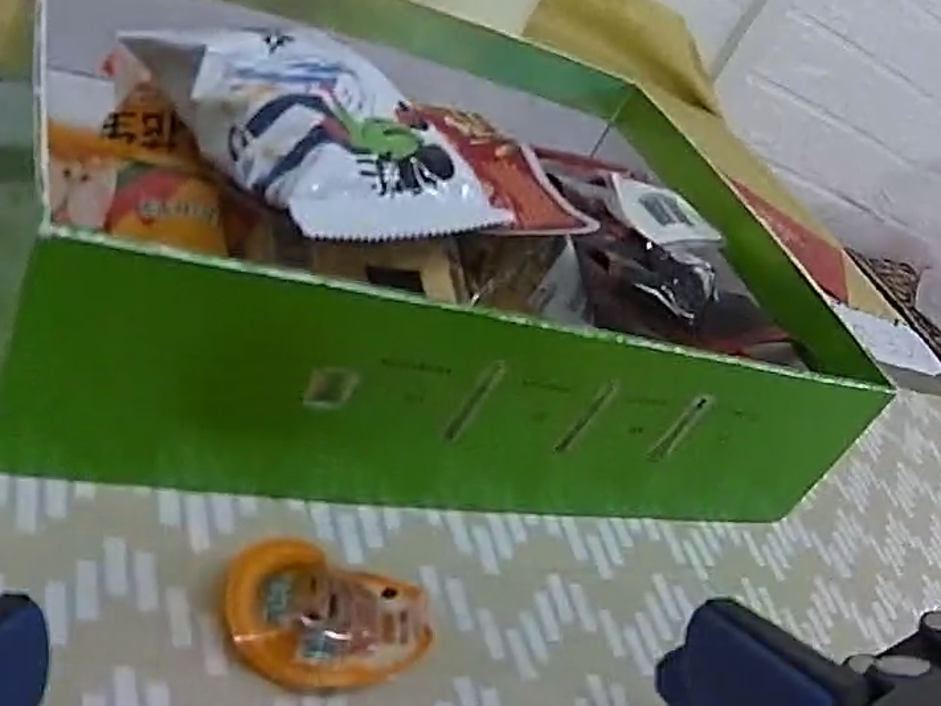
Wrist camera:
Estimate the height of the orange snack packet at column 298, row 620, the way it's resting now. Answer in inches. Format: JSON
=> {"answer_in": 0.7}
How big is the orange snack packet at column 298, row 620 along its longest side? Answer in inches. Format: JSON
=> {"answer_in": 1.8}
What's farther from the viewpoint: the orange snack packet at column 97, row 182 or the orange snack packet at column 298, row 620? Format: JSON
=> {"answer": "orange snack packet at column 97, row 182"}
